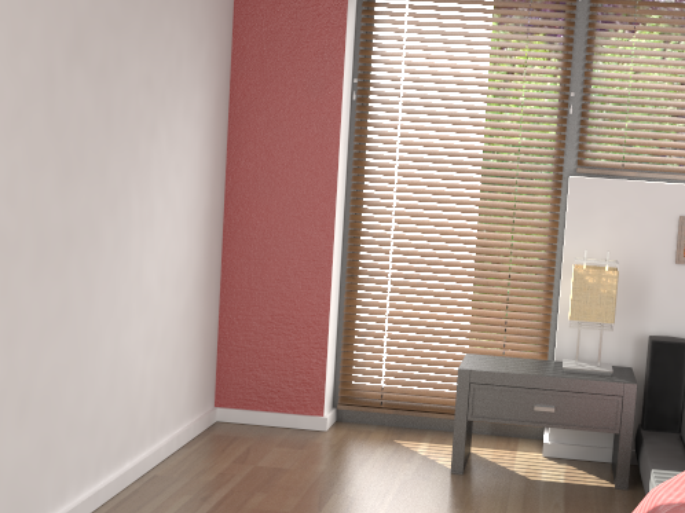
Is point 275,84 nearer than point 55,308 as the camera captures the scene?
No

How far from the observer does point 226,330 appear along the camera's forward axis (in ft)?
18.0

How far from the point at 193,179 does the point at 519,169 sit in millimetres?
1462

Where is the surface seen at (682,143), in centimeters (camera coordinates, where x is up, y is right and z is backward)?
(49, 148, -525)

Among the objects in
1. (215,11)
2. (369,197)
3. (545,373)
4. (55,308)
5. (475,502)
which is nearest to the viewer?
(55,308)

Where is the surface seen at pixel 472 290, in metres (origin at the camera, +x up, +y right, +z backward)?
(-0.15, 0.58, -5.44)

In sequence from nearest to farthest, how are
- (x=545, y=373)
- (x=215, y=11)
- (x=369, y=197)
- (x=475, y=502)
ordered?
(x=475, y=502), (x=545, y=373), (x=215, y=11), (x=369, y=197)

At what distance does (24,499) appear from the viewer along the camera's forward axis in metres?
3.59

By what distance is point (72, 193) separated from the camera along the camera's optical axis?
12.4ft

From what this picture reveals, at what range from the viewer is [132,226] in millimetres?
4329

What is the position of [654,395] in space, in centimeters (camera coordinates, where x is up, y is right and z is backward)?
(-57, 127, -488)

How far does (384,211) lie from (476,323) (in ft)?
2.17

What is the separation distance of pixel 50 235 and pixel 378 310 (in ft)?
7.12

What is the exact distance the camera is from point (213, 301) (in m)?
5.39

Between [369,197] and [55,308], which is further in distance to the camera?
[369,197]

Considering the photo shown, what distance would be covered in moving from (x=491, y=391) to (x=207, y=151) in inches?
60.7

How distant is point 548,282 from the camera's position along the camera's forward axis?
537cm

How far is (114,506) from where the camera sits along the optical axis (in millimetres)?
4152

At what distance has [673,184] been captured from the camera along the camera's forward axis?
4990mm

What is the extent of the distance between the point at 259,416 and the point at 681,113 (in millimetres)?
2286

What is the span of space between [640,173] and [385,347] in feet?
4.56

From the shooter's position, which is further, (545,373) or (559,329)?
(559,329)

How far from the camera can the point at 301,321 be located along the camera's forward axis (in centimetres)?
542
